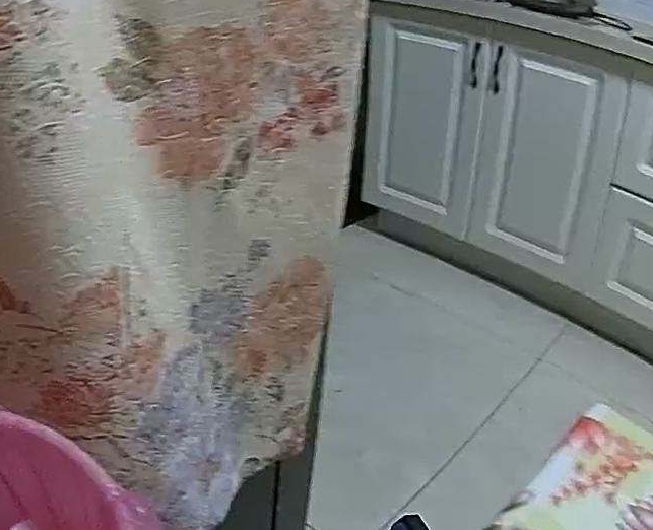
Depth to pixel (486, 481), please. Report lengths in inches.

45.6 in.

In terms of depth, which comes first from the camera: pixel (202, 110) or pixel (384, 475)?

Pixel (202, 110).

How far is pixel (486, 481) from pixel (441, 98) (inches)?

40.4 in.

What distance separates pixel (148, 252) from the camera (inches)?

14.9 in.

camera to pixel (508, 197) distance pls
Report lengths in inches.

66.0 in.

What's the range from the camera to pixel (431, 97) (inches)?

67.6 in.

